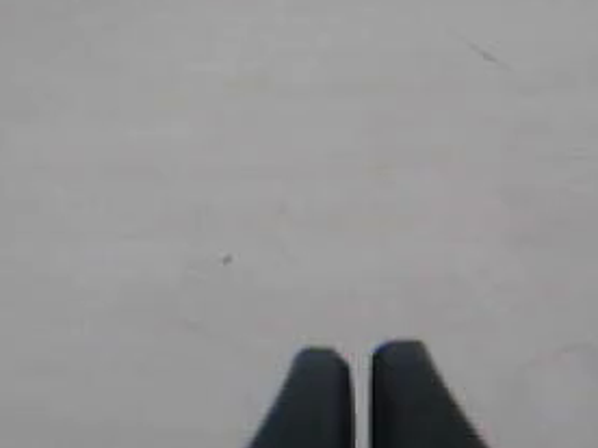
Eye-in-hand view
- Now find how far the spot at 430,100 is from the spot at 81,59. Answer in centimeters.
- Estimated: 18.2 cm.
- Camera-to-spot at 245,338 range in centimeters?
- 37.1 cm.
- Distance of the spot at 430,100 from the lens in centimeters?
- Looks like 46.2 cm.
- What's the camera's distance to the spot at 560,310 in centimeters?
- Roughly 35.8 cm from the viewpoint.
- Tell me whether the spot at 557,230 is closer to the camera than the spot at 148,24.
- Yes
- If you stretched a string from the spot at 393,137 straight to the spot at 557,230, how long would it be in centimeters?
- That's roughly 8.9 cm.
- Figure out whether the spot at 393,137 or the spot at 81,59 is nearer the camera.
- The spot at 393,137 is nearer.
